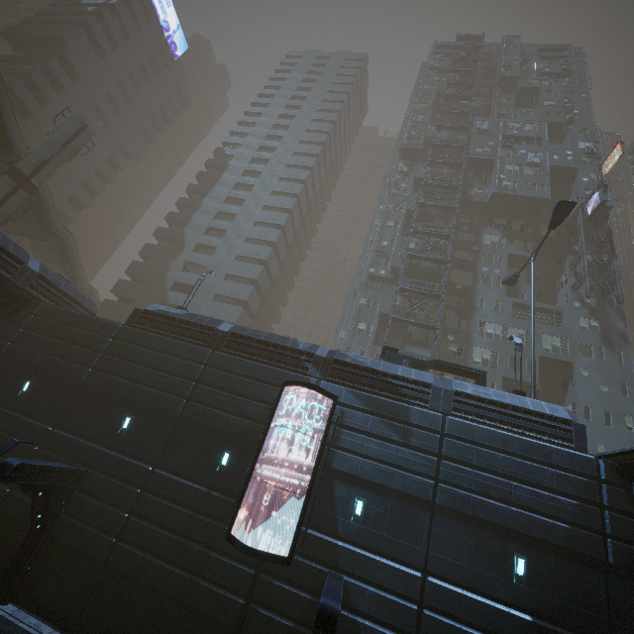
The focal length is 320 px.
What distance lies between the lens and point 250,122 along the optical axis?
177 feet

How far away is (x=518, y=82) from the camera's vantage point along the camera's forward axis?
165ft

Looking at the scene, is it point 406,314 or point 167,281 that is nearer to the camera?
point 406,314

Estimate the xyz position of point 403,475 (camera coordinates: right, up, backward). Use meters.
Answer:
(3.62, -6.60, -13.24)

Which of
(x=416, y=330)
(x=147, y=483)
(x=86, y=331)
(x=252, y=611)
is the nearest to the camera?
(x=252, y=611)

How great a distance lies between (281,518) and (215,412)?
5.53 m

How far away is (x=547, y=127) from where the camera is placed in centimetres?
4128

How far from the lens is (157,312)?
1908 cm

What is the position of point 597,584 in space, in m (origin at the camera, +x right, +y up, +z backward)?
(9.91, -9.46, -11.19)

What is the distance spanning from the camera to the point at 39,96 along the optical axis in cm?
3928

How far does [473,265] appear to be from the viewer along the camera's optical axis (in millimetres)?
35250

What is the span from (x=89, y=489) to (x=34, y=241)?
32.5 metres

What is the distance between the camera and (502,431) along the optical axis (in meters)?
13.8

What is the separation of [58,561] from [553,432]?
21.5 m

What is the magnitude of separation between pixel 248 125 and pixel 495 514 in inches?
2410

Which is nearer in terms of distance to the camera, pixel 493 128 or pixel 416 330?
pixel 416 330

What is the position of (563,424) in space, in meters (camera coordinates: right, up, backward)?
(10.87, -4.74, -13.99)

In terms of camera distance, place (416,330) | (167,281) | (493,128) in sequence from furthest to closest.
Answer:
(493,128) → (167,281) → (416,330)

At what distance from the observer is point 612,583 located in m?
11.2

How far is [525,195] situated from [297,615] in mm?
42066

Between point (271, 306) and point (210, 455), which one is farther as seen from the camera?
point (271, 306)

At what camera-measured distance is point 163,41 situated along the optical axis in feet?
176

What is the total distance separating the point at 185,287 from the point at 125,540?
2876cm
